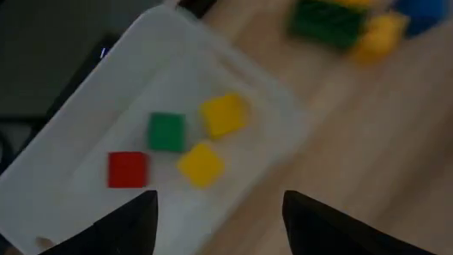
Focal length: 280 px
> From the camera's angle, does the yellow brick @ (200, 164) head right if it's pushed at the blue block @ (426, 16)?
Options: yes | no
yes
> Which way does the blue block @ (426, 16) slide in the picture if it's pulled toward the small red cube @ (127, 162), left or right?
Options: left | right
left
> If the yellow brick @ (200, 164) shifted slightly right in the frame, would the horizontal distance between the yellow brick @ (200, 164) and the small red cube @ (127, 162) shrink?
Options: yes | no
no
